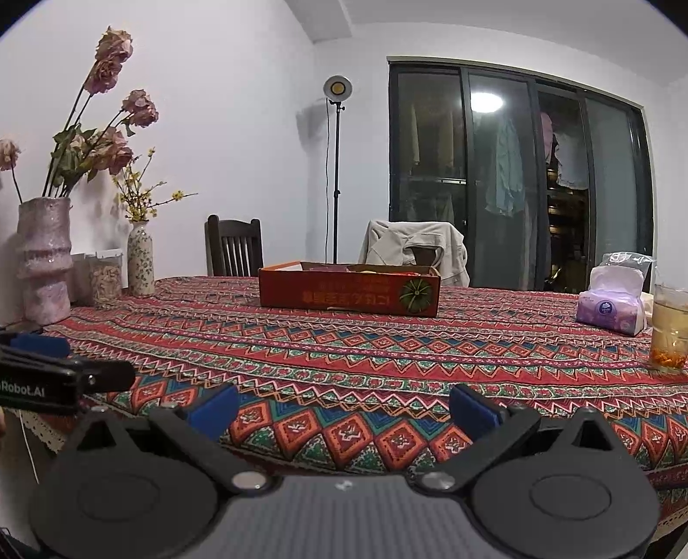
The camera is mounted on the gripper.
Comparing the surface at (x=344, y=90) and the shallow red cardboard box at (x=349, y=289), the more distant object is the surface at (x=344, y=90).
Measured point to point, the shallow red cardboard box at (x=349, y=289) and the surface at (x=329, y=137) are 1.90m apart.
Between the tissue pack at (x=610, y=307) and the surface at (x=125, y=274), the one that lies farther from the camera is the surface at (x=125, y=274).
